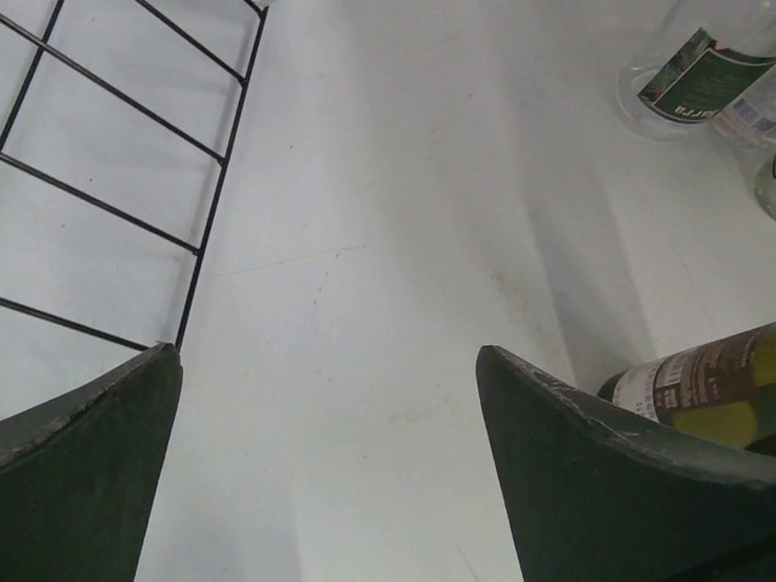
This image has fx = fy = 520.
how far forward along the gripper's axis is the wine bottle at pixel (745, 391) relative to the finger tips approx. 47 millimeters
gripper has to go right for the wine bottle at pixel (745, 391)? yep
